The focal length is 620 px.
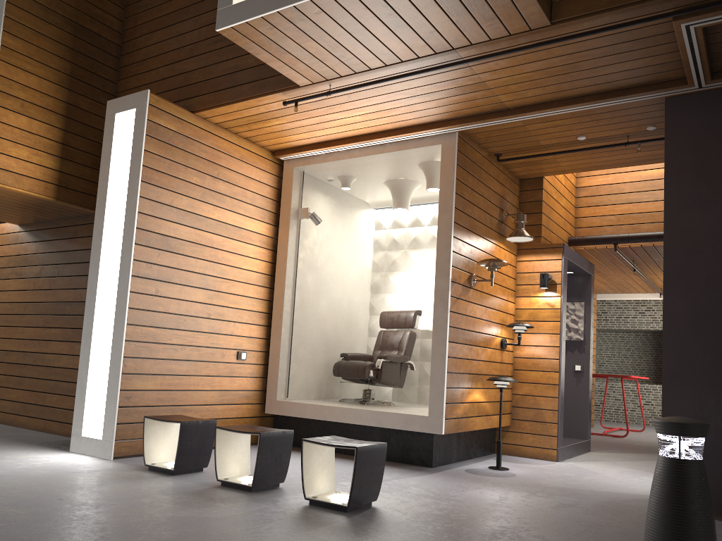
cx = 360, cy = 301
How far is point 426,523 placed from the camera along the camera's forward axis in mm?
3525

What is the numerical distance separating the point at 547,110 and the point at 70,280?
4.87 m

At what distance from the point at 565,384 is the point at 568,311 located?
3.03 feet

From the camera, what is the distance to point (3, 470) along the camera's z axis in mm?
4309

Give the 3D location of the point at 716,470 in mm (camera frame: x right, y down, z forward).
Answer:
(2476, 1181, 4356)

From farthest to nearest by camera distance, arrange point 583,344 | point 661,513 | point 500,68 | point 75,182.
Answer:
point 583,344, point 75,182, point 500,68, point 661,513

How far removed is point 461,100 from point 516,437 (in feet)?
11.9

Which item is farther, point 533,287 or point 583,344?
point 583,344

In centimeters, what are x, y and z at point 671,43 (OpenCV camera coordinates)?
(201, -168, 405)

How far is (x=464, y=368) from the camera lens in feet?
18.9

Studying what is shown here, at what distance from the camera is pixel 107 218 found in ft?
17.7

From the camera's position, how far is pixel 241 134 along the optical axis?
617cm

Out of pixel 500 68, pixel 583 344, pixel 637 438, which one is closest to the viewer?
pixel 500 68

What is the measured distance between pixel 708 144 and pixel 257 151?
4.07 m

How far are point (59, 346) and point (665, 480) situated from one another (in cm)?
563

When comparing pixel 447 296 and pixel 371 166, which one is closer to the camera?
pixel 447 296

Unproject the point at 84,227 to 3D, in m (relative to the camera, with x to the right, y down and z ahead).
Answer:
(-2.82, -0.76, 6.38)

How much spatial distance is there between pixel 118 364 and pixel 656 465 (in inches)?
156

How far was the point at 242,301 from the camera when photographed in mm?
6217

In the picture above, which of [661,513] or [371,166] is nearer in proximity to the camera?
[661,513]

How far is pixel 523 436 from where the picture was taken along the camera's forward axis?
6694 mm

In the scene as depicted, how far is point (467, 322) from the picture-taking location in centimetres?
581

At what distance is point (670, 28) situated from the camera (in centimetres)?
388
